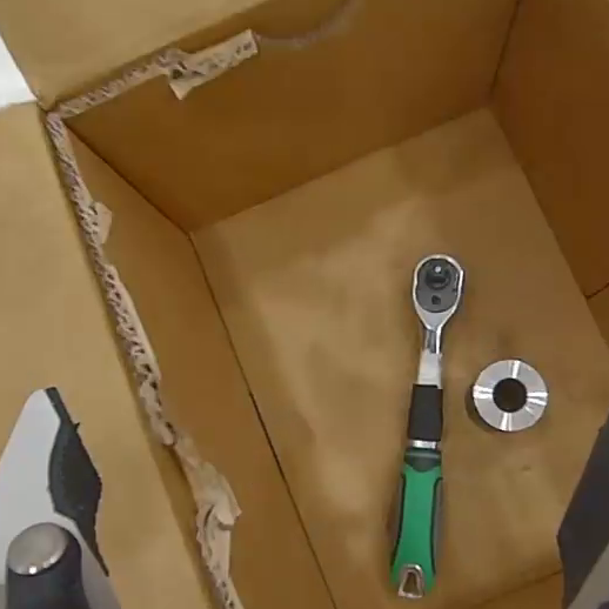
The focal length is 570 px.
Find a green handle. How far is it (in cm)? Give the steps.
Pixel: (417, 512)
Edges: (411, 598), (424, 450)
Span in pixels = √((424 - 411)² + (598 - 450)²) = 149 px
Physical span ≈ 8.3 cm
Distance from the camera = focal length × physical span / span in pixels = 570 × 8.3 / 149 = 31.8 cm
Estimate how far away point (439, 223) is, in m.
0.365
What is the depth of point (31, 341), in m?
0.208
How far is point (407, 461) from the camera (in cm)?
33.4
